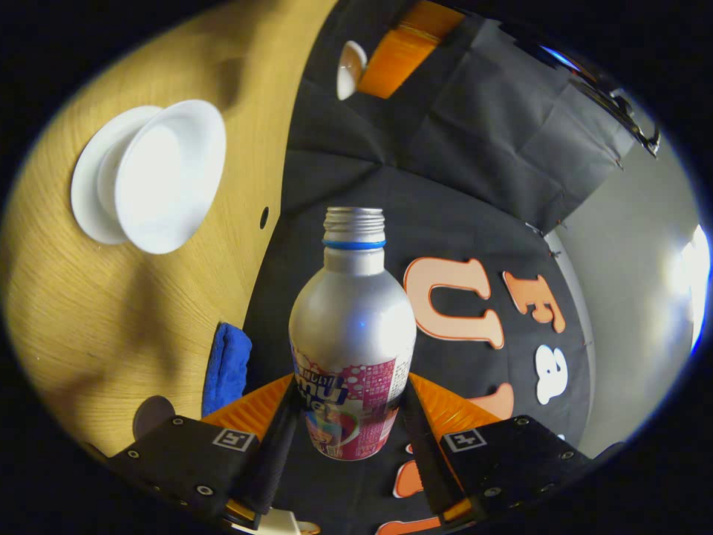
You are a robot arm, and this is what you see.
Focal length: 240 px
Tell me the distance between the surface at (x=482, y=281) and the surface at (x=338, y=154). Reply in plain English. The distance separating the surface at (x=482, y=281) and the surface at (x=338, y=154) is roughly 62.0 cm.
Would you say the surface at (x=339, y=370) sits under 3.6 cm away from the camera? True or false? False.
How far from the camera would you say the surface at (x=482, y=281) is? Reply in plain English. As far as I can tell, the surface at (x=482, y=281) is 63.9 cm from the camera.
Find the depth of the surface at (x=338, y=154). Reply in plain English. The estimated depth of the surface at (x=338, y=154) from the camera is 66.7 cm.
Estimate how far from the lens the surface at (x=283, y=332) is. Reply in plain English. The surface at (x=283, y=332) appears at a camera distance of 45.5 cm.
Distance from the surface at (x=339, y=370) to the surface at (x=283, y=332)? Reply in plain English. The real-world distance between the surface at (x=283, y=332) and the surface at (x=339, y=370) is approximately 40.7 cm.
